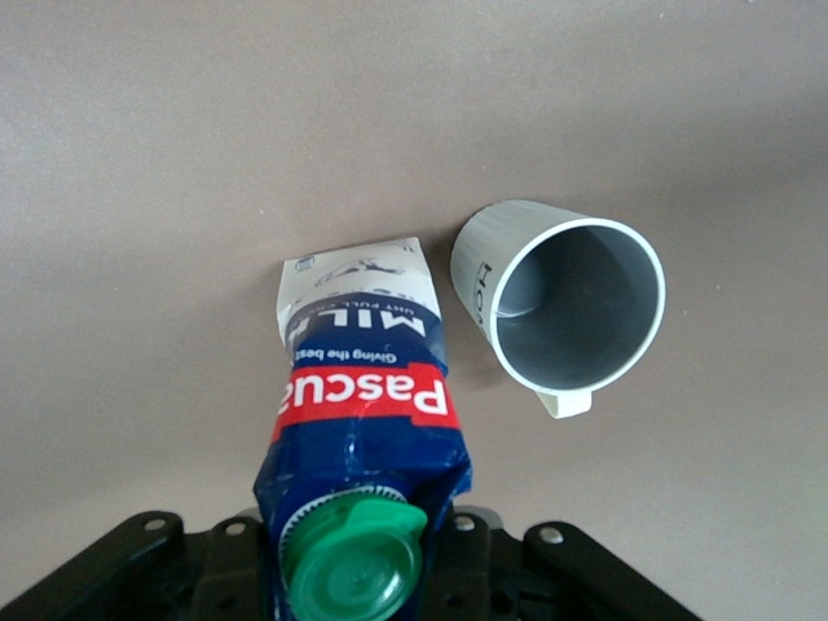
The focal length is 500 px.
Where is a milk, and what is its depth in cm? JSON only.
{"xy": [364, 441], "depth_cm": 11.3}
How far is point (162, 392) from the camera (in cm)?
30.4
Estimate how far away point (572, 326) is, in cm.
28.1
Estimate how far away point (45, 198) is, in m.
0.260
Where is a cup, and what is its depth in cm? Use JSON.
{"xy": [568, 305], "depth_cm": 29.4}
